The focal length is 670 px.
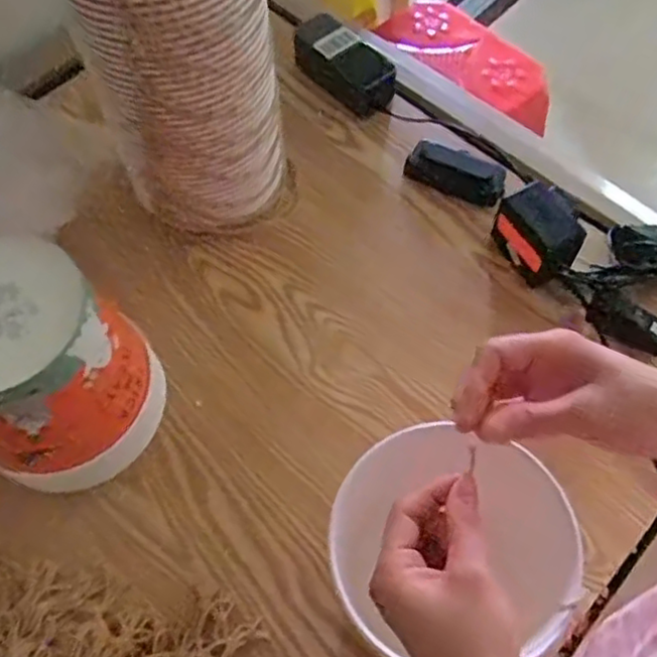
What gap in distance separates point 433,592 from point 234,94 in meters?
0.431

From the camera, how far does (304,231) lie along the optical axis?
2.385 feet

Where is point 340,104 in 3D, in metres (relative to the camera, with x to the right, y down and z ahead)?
(0.014, -0.263, 0.791)

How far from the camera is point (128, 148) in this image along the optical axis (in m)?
0.705

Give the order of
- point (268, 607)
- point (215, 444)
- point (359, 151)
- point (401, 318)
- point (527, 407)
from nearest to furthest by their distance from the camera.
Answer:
point (527, 407), point (268, 607), point (215, 444), point (401, 318), point (359, 151)

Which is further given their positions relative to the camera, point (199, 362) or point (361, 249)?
point (361, 249)

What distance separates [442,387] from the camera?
63.2 centimetres

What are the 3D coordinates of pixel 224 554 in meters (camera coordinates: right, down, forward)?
(-0.087, 0.188, 0.562)

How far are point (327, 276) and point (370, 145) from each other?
17.7cm

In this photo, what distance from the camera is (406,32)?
1.178 m

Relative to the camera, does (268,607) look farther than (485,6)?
No

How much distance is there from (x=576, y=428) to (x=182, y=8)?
39.3cm

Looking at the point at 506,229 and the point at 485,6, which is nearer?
the point at 506,229

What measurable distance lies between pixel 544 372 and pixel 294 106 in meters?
0.520

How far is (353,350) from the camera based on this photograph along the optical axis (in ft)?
2.135

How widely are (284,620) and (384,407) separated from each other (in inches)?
7.89

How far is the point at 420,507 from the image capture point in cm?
36.7

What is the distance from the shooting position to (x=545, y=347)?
0.367 m

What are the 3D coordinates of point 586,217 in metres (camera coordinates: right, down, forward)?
(0.284, -0.122, 0.739)

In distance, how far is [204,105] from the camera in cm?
56.6

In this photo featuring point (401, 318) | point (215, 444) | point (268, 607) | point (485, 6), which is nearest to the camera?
point (268, 607)

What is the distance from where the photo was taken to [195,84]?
545mm

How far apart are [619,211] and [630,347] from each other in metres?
0.187
